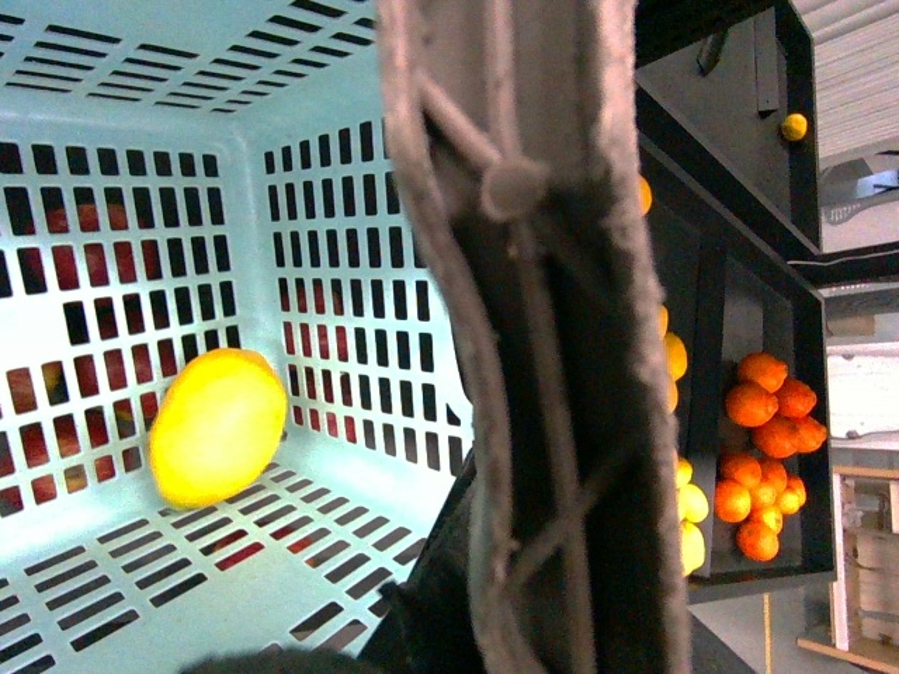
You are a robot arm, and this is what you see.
### Relative to the camera, where is the lemon? Axes are x right, y down, z forward; units are inches.
[-4.6, 1.7, 11.2]

